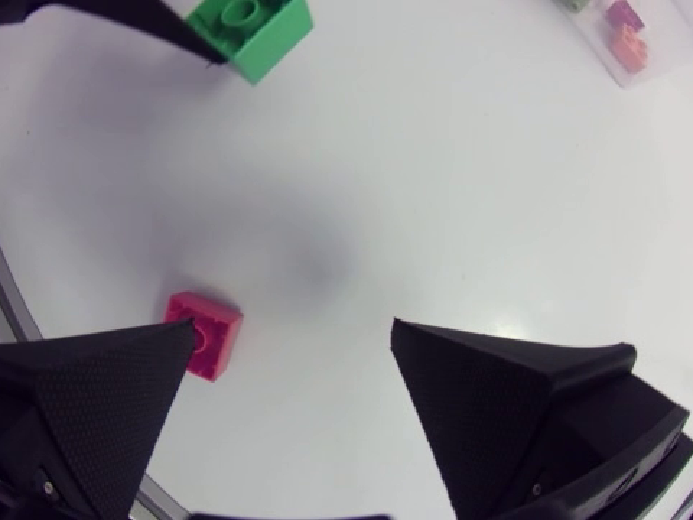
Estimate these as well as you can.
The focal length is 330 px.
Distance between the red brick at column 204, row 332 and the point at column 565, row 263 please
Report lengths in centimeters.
~19.5 centimetres

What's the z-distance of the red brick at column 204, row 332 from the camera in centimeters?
~13.4 centimetres

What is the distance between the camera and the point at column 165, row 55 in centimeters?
~14.7 centimetres

